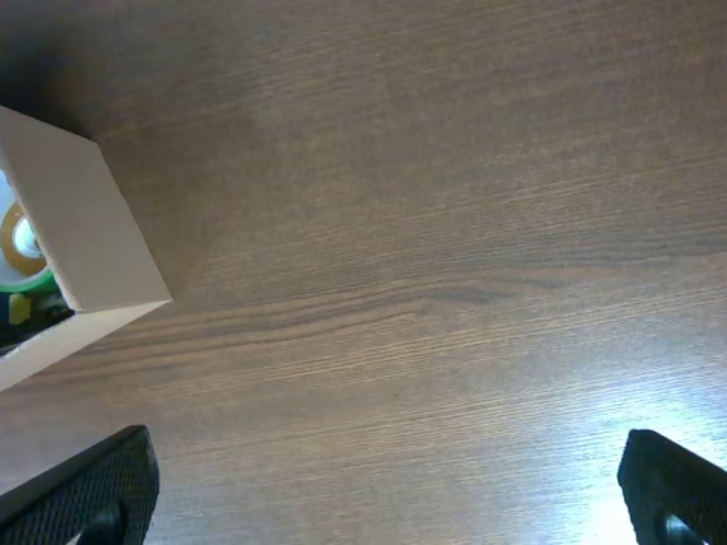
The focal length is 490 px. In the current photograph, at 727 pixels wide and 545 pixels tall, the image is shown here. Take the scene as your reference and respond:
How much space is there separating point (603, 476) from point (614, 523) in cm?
3.4

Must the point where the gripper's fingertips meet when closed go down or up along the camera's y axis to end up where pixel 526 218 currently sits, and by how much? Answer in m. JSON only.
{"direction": "up", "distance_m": 0.072}

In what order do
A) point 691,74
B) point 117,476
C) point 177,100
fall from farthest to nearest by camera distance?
1. point 177,100
2. point 691,74
3. point 117,476

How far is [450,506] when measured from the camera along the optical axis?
0.35 m

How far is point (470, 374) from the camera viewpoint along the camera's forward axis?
34.6 centimetres

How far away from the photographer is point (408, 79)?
1.158 feet

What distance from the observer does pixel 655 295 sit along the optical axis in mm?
329

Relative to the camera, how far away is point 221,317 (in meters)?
0.37

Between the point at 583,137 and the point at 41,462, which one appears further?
the point at 41,462

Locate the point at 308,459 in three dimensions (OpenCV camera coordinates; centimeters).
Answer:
(-4.0, 13.7, 36.3)

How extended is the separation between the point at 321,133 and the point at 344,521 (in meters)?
0.28

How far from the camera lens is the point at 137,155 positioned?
38.2 centimetres

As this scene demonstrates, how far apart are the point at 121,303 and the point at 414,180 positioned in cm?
21.0

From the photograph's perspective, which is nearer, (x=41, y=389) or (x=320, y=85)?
(x=320, y=85)

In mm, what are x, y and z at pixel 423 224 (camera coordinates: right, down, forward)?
(43, -34, 351)

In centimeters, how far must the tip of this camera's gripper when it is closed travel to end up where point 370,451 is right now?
27.8

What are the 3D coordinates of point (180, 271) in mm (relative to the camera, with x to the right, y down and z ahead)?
(-136, -1, 377)

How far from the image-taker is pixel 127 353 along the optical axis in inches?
15.05

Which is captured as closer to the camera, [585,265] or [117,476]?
[117,476]

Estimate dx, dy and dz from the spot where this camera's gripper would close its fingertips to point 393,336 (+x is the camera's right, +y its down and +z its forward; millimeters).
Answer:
(16, 12, 259)

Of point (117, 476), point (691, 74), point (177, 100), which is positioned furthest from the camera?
point (177, 100)

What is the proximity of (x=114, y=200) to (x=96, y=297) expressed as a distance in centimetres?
10.0

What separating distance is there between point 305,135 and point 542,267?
0.20 m

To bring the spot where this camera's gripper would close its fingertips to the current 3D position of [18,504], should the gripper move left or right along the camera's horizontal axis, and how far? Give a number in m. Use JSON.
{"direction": "left", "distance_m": 0.050}

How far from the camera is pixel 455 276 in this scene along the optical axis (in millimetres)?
348

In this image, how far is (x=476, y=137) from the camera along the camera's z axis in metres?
0.35

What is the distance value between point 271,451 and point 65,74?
329mm
